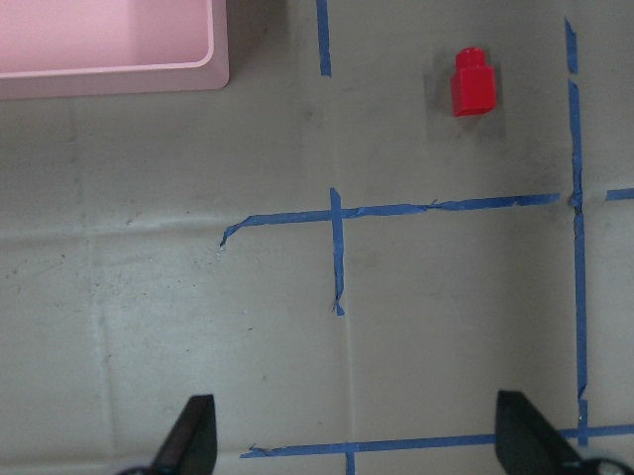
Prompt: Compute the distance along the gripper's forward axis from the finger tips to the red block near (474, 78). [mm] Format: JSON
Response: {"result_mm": 278}

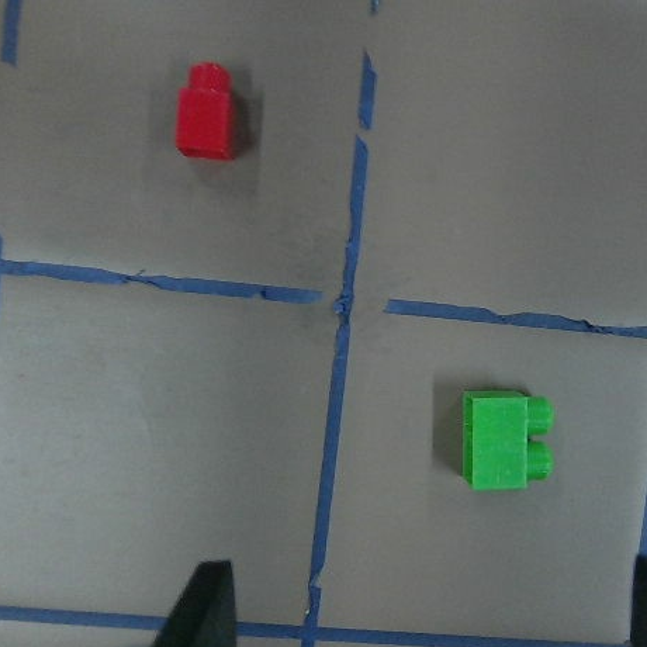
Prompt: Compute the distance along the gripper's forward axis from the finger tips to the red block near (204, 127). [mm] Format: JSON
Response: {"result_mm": 270}

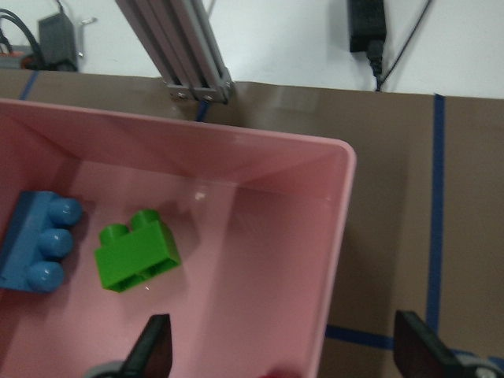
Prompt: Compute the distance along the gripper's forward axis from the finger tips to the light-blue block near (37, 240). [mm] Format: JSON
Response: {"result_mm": 182}

